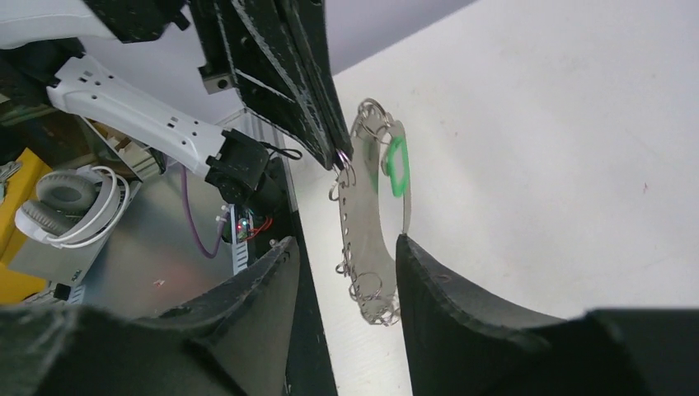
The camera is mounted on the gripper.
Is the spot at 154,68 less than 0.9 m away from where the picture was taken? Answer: yes
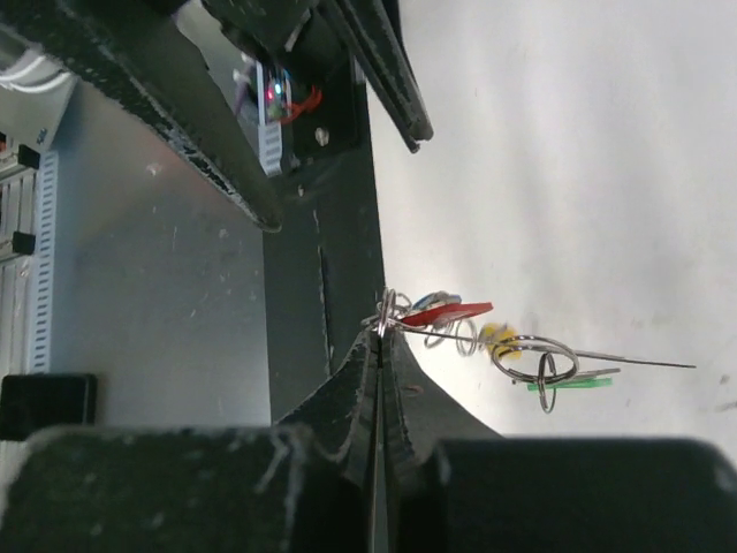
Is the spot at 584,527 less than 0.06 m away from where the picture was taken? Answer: yes
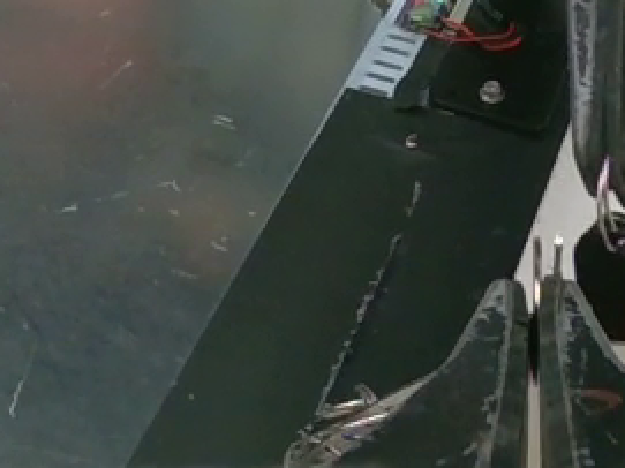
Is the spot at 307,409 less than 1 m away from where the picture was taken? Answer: yes
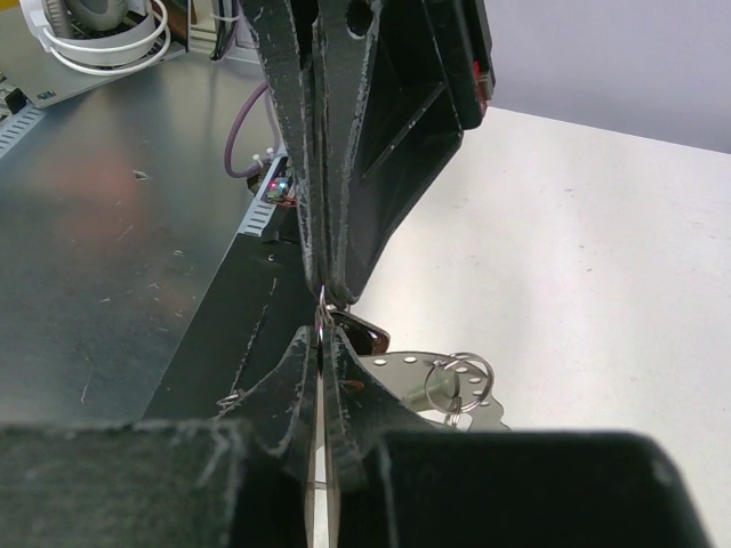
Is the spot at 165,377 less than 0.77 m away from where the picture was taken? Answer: yes
